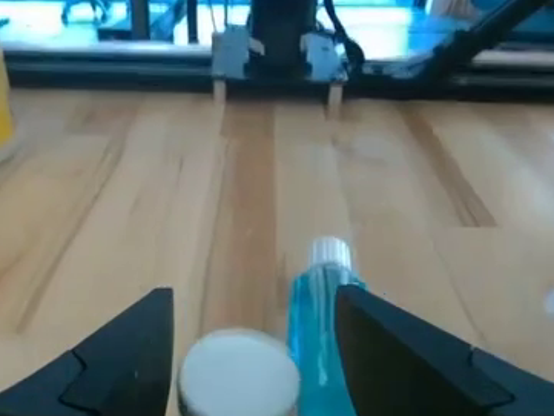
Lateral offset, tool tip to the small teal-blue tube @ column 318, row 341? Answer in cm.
3.0 cm to the right
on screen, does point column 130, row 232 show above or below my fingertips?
above
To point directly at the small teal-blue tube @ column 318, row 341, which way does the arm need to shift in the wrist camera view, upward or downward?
down
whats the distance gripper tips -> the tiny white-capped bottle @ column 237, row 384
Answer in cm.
2.5 cm
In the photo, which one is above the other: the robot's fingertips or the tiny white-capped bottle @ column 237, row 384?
the robot's fingertips
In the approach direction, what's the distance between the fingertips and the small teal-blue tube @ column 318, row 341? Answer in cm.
6.8 cm
